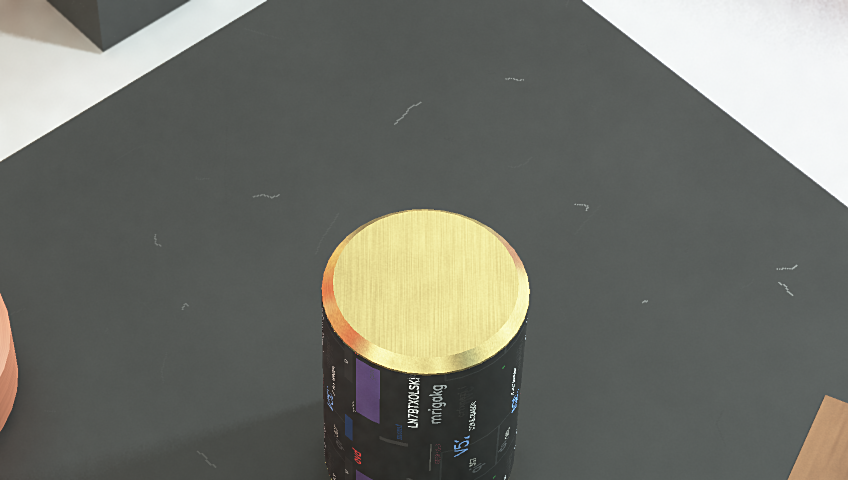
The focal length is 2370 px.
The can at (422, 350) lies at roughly 823 mm from the camera.
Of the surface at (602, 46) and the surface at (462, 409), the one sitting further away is the surface at (602, 46).
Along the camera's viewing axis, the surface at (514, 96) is 1047 mm out.
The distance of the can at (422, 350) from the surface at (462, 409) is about 33 mm.
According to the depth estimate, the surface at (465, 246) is 853 mm from the camera.
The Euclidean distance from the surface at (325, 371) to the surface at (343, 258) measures 47 mm.
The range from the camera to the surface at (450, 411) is 842 mm.
